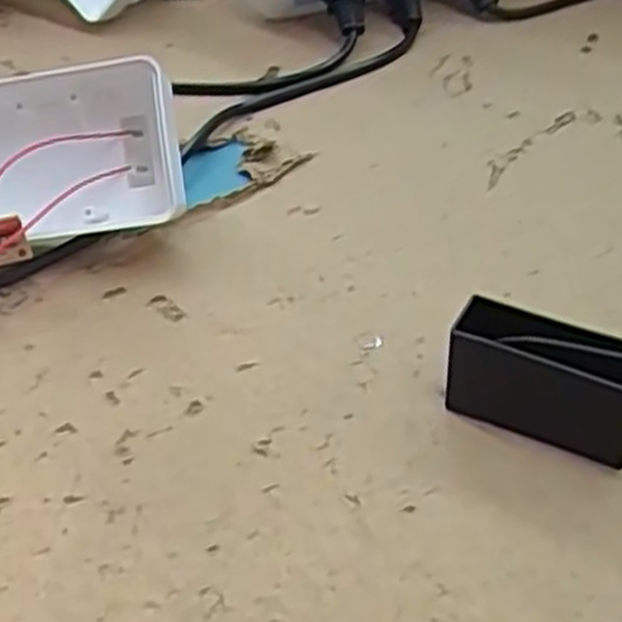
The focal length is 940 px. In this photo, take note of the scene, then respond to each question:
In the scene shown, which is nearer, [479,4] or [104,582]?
[104,582]

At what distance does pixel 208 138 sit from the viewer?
38.1 centimetres

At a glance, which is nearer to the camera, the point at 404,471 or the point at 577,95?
the point at 404,471

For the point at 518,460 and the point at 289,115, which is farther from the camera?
the point at 289,115

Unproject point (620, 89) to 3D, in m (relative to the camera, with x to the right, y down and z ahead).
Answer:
(0.130, -0.093, 0.396)

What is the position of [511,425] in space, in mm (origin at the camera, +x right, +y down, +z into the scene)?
(54, 30, 256)

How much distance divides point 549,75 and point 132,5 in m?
0.231

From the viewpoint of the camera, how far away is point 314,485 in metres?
0.246

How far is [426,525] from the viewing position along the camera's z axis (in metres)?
0.234

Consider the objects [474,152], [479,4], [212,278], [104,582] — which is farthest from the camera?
[479,4]

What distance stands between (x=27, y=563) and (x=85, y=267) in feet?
0.394

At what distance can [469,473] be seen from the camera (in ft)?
0.815

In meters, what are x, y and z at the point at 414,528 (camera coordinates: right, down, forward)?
(0.025, 0.053, 0.234)

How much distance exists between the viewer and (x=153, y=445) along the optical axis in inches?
10.24

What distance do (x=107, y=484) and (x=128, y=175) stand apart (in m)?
0.123

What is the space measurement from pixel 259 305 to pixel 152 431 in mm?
59

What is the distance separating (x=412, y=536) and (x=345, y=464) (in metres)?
0.028

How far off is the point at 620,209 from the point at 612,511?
0.130m

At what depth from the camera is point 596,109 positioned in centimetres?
38.4

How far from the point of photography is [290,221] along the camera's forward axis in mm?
338

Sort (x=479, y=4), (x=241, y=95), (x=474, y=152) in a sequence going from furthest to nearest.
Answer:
(x=479, y=4)
(x=241, y=95)
(x=474, y=152)

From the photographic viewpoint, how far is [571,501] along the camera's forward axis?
240mm

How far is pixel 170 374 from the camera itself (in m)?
0.281
